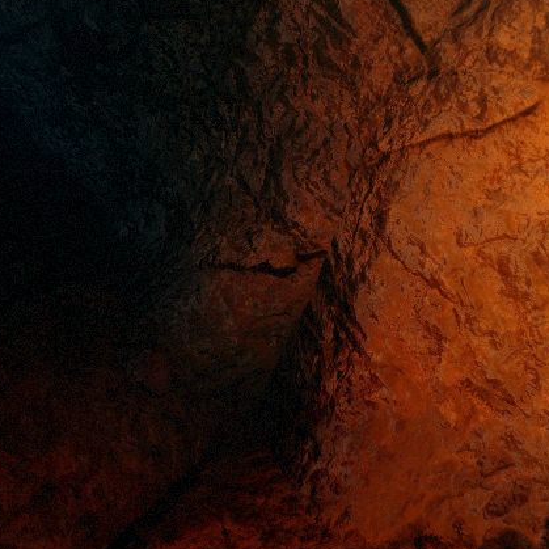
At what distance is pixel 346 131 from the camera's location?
10.1 feet

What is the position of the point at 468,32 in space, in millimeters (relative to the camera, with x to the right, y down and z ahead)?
(1351, -1686, 2608)

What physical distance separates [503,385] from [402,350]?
2.44 feet

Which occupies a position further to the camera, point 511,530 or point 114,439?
point 511,530

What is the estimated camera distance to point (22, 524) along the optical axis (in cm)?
227

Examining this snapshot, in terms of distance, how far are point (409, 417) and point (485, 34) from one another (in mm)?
2630

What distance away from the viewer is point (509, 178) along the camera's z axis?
2.61 metres

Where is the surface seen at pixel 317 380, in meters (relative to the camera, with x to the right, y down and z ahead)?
(0.33, 0.74, 3.10)

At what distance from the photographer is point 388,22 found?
2834 mm

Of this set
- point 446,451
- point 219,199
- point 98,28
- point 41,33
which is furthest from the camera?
point 41,33

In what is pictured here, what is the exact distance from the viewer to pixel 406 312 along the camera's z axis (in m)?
2.90

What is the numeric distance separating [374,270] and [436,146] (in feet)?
3.19

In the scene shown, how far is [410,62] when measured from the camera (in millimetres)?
2827

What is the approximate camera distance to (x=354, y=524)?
2747 millimetres

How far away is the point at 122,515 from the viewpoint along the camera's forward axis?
8.63ft

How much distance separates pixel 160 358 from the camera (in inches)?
126

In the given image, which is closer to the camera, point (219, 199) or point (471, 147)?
point (471, 147)

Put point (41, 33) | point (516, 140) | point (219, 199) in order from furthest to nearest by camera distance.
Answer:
point (41, 33) → point (219, 199) → point (516, 140)

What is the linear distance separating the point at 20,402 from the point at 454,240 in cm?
282

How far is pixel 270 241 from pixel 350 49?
63.7 inches

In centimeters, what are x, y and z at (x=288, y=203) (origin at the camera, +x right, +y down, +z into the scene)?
(13, -57, 328)

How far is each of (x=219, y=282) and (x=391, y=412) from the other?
158 cm

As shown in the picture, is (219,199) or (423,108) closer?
(423,108)
